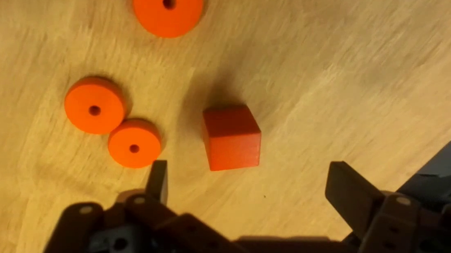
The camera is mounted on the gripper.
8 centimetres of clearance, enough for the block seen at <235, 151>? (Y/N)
Y
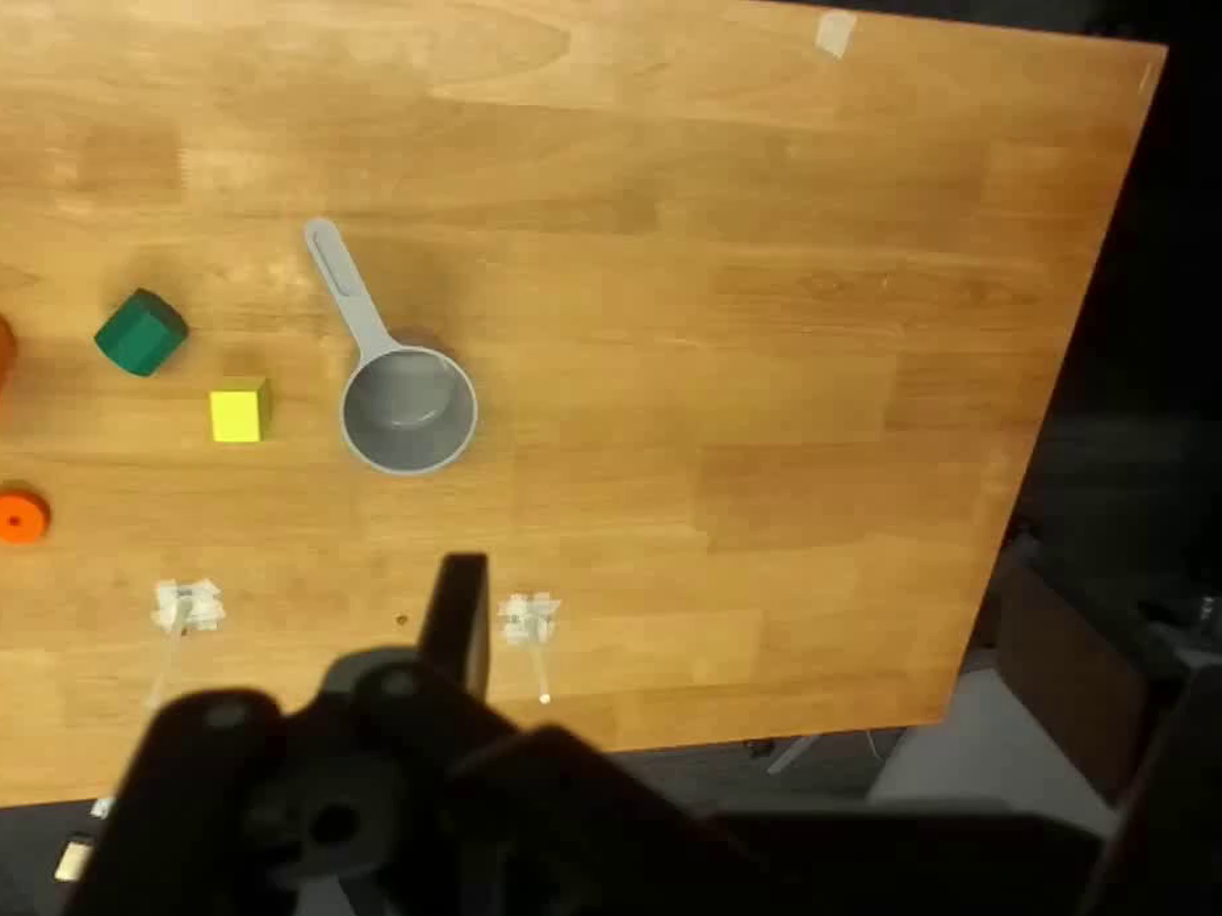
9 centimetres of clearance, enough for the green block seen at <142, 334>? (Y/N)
Y
